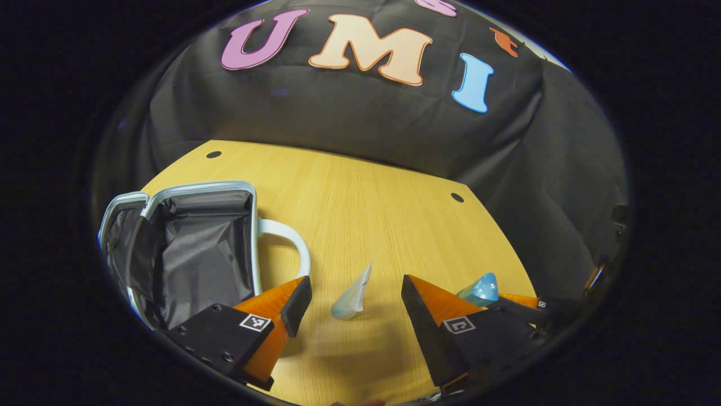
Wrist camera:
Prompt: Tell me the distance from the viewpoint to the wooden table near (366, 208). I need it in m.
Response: 0.383 meters

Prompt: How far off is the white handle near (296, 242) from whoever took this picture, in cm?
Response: 22.2 centimeters

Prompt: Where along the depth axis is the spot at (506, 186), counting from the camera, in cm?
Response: 54.7 centimeters

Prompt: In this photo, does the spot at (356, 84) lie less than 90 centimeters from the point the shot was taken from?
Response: yep

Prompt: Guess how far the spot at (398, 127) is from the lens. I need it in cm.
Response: 50.3 centimeters

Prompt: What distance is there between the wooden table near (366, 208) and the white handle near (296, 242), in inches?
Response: 7.6 inches

